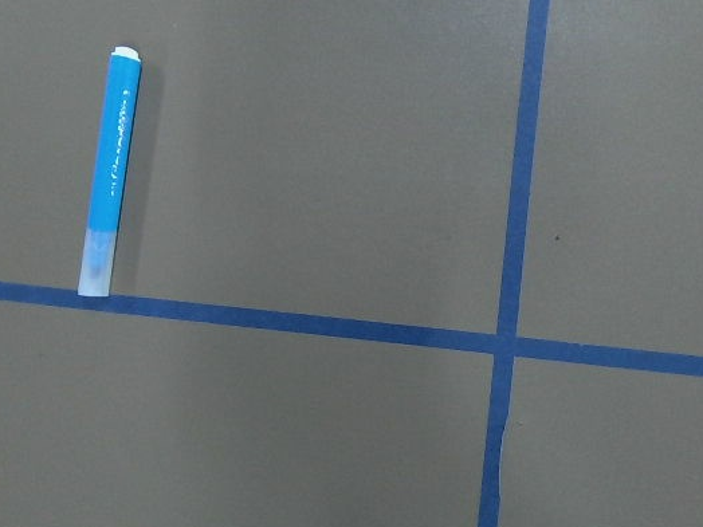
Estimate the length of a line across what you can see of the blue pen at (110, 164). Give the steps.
Physical span ≈ 13.3 cm
Edges: (92, 295), (127, 47)
Span in the image = √((127 - 92)² + (295 - 47)²) = 250 px
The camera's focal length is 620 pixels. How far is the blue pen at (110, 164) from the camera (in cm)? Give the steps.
Distance = focal length · physical span / span in the image = 620 · 13.3 / 250 = 33.0 cm
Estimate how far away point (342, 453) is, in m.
0.32
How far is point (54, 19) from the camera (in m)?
0.34
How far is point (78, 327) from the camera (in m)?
0.34
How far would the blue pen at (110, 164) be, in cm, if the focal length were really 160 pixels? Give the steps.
Distance = focal length · physical span / span in the image = 160 · 13.3 / 250 = 8.5 cm
